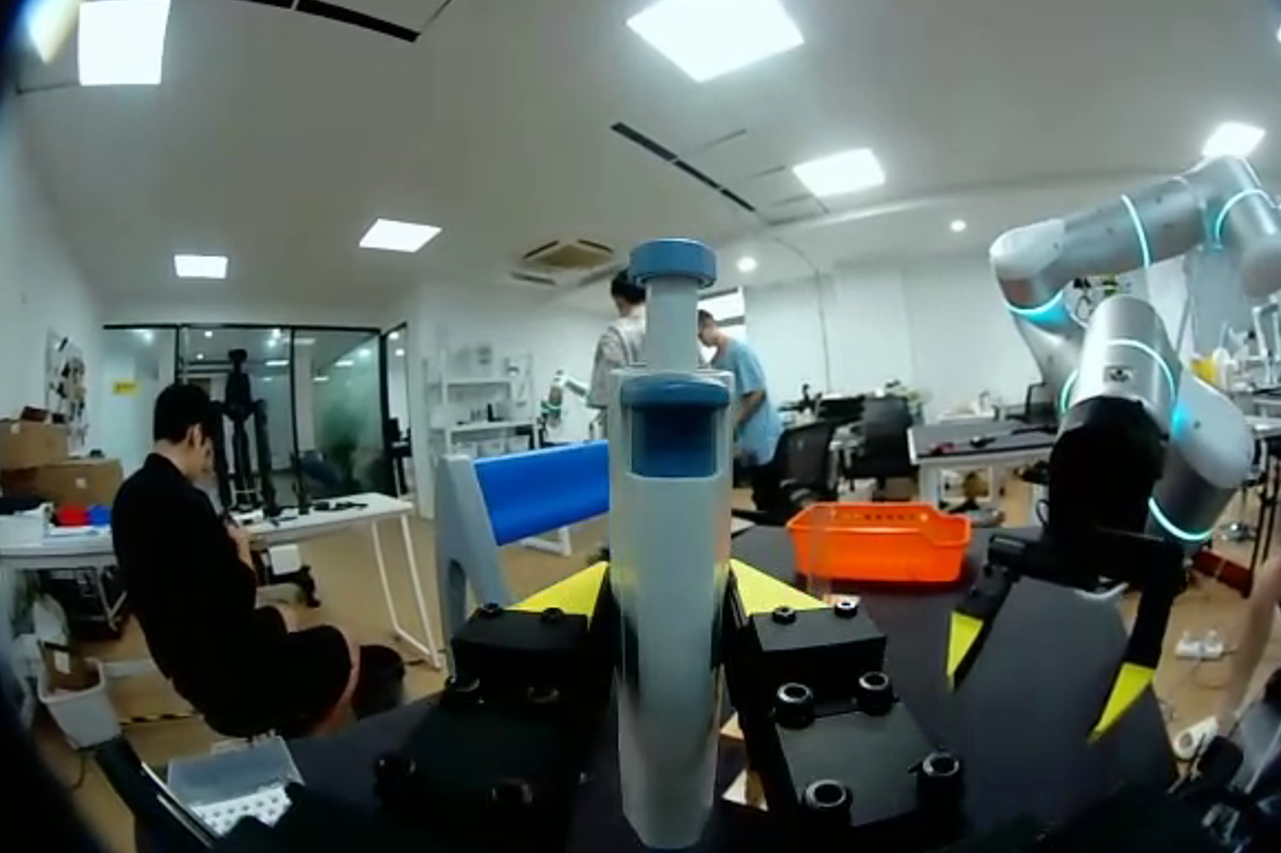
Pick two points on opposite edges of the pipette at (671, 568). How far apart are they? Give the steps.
Actual size ≈ 2.0 cm
Endpoints: (610, 568), (728, 569)
Size in pixels = √((728 − 610)² + (569 − 568)²) = 118 px
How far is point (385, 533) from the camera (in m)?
3.826
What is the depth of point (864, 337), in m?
5.091
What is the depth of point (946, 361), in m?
4.632
